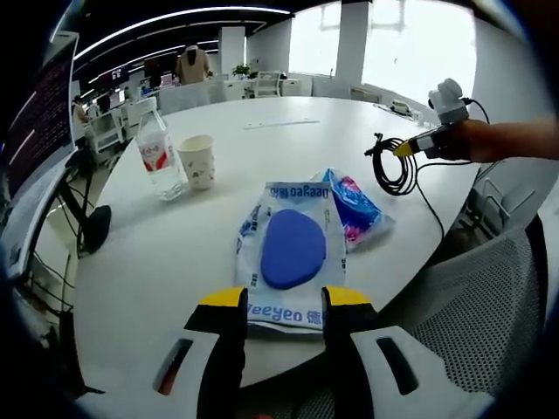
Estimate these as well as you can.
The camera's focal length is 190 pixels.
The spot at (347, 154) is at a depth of 42.9 centimetres.
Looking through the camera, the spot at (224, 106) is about 83.4 centimetres away.
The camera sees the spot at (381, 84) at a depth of 201.1 centimetres.
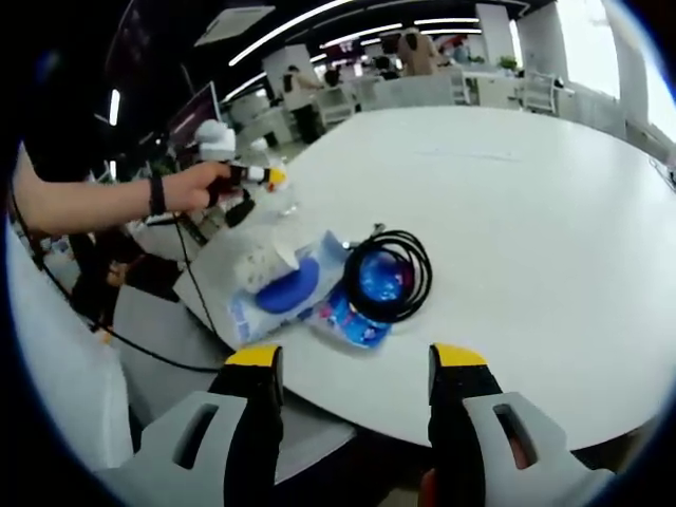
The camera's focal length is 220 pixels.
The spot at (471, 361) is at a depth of 7.8 centimetres.
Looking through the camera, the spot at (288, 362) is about 24.1 centimetres away.
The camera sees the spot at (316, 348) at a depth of 24.7 centimetres.
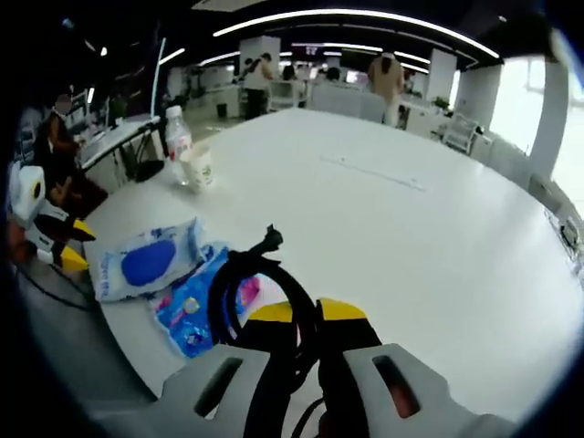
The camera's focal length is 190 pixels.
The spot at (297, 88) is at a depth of 246.0 centimetres.
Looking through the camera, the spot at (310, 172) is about 42.1 centimetres away.
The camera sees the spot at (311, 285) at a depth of 22.0 centimetres.
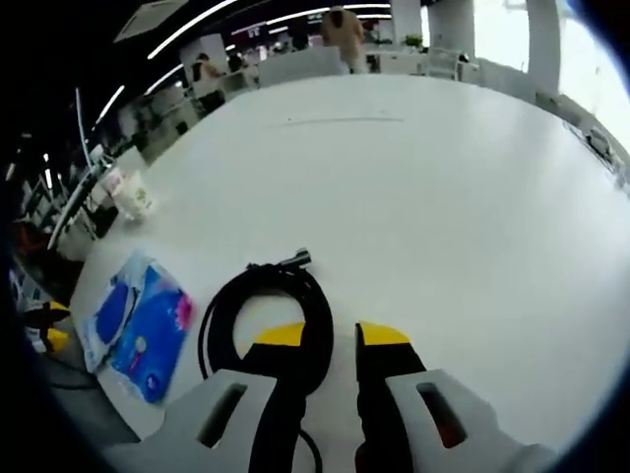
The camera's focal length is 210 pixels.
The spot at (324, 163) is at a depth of 26.3 centimetres.
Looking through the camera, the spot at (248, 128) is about 42.4 centimetres away.
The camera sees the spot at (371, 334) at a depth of 8.7 centimetres.
